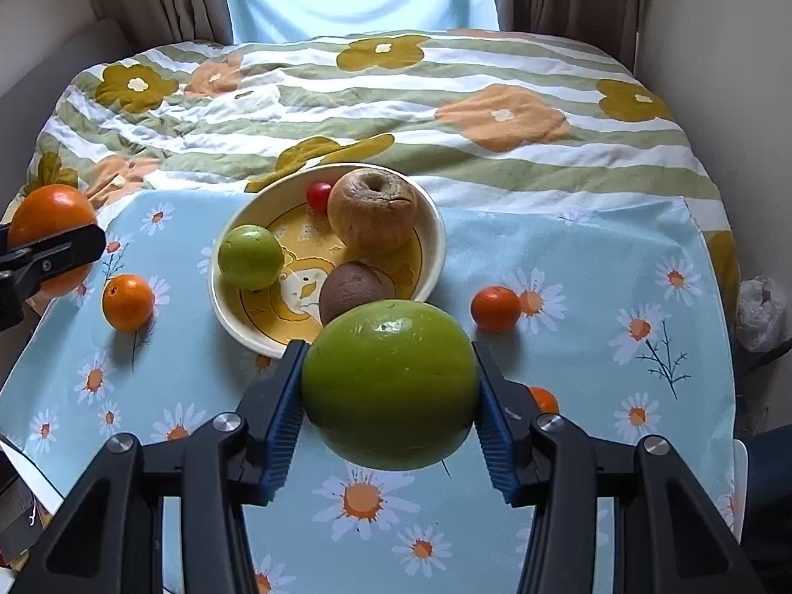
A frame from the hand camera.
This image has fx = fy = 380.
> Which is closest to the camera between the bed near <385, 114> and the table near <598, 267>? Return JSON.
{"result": "table"}
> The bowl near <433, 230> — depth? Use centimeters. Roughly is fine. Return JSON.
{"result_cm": 29}
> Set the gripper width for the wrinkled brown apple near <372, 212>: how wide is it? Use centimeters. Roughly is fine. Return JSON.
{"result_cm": 7}
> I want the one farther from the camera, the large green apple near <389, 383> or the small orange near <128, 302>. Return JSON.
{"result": "small orange"}
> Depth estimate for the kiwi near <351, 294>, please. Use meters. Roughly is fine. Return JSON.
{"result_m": 0.25}
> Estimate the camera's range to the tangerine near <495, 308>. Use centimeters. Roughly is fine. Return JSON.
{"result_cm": 25}
